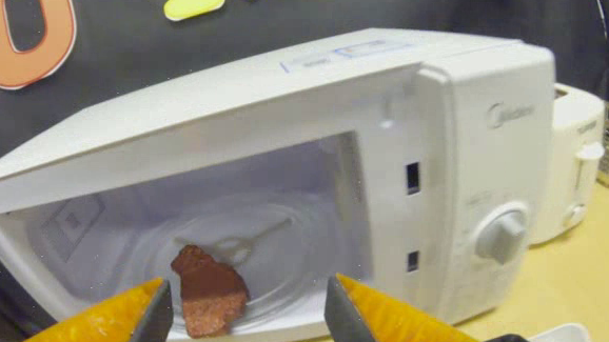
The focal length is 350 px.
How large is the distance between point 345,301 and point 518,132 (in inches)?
5.23

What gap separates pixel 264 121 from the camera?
0.545ft

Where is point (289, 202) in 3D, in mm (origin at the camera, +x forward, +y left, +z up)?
(471, 21, -51)

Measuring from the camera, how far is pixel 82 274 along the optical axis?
0.848 feet

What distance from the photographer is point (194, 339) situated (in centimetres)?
26.7

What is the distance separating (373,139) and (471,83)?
0.211 ft

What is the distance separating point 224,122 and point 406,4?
59.2cm

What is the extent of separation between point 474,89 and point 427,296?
0.19m

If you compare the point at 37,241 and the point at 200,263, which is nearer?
the point at 37,241

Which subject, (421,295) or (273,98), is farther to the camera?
(421,295)

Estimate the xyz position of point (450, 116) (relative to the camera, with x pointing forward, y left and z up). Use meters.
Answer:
(0.154, -0.074, 0.029)

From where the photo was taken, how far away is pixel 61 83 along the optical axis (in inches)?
21.00

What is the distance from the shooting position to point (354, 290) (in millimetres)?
137

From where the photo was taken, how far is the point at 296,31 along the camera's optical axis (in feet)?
1.89

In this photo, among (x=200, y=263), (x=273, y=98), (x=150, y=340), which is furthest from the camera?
(x=200, y=263)

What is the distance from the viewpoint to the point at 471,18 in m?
0.59

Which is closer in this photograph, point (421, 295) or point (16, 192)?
point (16, 192)

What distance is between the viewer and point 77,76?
53.5 centimetres

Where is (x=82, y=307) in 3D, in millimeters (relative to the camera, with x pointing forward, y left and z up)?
(236, 196, -151)

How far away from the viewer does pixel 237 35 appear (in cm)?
56.4

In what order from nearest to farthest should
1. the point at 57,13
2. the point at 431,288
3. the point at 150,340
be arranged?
the point at 150,340
the point at 431,288
the point at 57,13

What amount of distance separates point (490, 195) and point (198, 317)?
0.863 ft

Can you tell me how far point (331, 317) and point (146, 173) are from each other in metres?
0.13
